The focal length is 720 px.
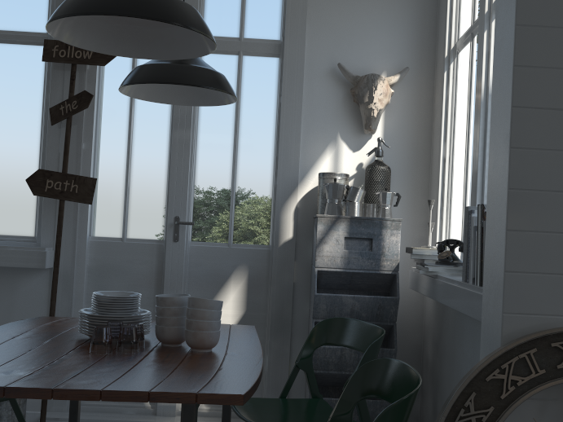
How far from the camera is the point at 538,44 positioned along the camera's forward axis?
2566 millimetres

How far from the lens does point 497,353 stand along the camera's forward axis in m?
2.47

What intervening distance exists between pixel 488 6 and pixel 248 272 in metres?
2.34

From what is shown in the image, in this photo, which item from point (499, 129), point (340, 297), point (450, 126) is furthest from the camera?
point (450, 126)

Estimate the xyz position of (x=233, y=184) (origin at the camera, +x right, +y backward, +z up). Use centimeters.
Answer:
(-33, -496, 18)

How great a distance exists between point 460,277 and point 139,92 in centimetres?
210

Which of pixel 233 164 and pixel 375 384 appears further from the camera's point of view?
pixel 233 164

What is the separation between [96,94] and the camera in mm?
4974

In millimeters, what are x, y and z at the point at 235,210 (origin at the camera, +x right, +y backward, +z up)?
(-311, -4974, 3)

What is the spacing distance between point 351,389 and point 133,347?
23636 millimetres

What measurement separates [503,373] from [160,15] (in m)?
1.74

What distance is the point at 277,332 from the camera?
487 centimetres

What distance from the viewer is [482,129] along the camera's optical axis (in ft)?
11.9

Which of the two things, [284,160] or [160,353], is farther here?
[284,160]

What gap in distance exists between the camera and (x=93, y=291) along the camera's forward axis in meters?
4.95

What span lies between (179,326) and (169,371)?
0.50 meters

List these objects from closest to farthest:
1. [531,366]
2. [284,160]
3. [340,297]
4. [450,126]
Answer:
[531,366] → [340,297] → [450,126] → [284,160]

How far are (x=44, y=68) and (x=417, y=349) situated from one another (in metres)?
3.18

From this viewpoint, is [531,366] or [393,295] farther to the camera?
[393,295]

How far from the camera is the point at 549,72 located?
2.56m

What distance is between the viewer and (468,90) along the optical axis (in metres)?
4.14

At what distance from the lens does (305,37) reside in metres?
4.92

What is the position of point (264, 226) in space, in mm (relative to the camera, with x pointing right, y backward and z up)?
(-116, -4970, -109)
